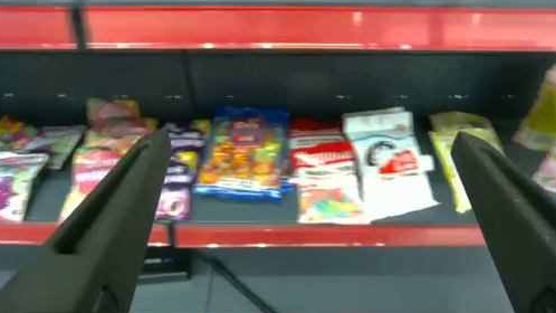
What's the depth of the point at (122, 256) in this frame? Approx. 8.8 centimeters
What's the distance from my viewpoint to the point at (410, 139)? Approx. 72.9 centimeters
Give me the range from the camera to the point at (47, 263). Approx. 7.5 centimeters
